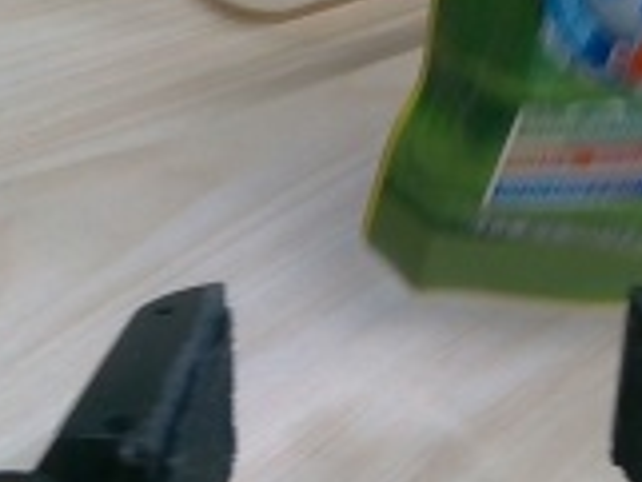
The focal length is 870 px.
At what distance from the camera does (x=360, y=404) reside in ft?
0.65

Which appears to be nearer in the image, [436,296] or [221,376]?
[221,376]

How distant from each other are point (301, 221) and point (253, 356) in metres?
0.05

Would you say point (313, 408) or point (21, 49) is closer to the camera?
point (313, 408)

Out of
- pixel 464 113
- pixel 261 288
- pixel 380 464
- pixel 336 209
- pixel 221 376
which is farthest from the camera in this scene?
pixel 336 209

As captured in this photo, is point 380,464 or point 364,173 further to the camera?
point 364,173

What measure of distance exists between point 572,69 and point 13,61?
0.16m

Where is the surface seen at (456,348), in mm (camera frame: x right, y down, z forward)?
(34, 27, 213)

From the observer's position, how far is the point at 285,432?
188 mm

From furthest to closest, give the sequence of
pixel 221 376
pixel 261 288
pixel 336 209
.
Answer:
1. pixel 336 209
2. pixel 261 288
3. pixel 221 376

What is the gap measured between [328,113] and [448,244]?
4.06 inches

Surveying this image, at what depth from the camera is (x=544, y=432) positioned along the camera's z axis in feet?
0.66

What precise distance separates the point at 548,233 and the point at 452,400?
0.170 ft

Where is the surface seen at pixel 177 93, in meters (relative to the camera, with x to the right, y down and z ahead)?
(-0.041, -0.042, 0.253)

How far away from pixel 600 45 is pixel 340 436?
3.84 inches

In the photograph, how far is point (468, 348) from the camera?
21.4cm

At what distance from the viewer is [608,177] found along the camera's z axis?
0.17 m

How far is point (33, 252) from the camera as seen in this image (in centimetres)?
20.6

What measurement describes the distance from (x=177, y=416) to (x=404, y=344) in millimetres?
139

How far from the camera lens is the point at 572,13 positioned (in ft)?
0.46

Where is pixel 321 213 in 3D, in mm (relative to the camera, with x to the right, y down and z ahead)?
(0, -7, 234)

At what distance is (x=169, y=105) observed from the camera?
25.0 centimetres

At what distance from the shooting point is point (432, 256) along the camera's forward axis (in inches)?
6.71
